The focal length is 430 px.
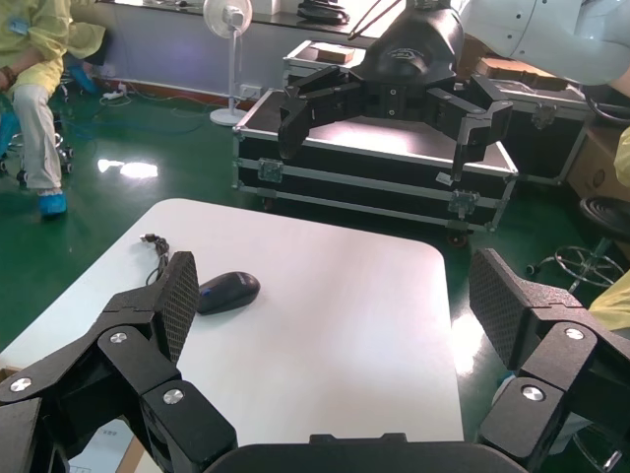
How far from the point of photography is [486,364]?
5.330ft

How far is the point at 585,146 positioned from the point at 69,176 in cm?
308.0

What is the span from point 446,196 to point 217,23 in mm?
2032

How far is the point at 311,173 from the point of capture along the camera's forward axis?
6.947 ft

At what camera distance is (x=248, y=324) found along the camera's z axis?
1.981 feet

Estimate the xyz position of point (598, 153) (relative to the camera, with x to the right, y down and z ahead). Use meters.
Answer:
(1.598, -0.470, 2.443)

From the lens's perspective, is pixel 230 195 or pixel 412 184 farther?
pixel 230 195

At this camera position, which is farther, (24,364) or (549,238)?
(549,238)

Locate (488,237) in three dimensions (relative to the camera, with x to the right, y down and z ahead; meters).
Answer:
(0.955, 0.008, 2.374)

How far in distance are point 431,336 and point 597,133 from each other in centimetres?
255.1

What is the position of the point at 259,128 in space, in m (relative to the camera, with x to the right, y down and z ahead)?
(-0.271, -0.523, 2.077)

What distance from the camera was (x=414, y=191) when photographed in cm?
207.4

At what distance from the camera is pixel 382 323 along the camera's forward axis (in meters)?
0.628

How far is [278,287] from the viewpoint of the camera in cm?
67.5

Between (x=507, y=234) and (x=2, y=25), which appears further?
(x=507, y=234)

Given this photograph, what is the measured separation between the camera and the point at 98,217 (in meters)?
2.182

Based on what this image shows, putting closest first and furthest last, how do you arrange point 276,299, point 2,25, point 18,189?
point 276,299 < point 2,25 < point 18,189

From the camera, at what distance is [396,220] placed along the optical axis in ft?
7.585

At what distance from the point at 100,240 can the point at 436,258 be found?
1.763 m

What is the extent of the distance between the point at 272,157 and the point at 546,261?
58.42 inches

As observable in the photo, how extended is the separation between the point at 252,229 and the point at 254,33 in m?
3.054

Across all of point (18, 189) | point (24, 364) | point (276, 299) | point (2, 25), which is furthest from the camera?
point (18, 189)

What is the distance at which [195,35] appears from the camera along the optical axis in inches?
140.34
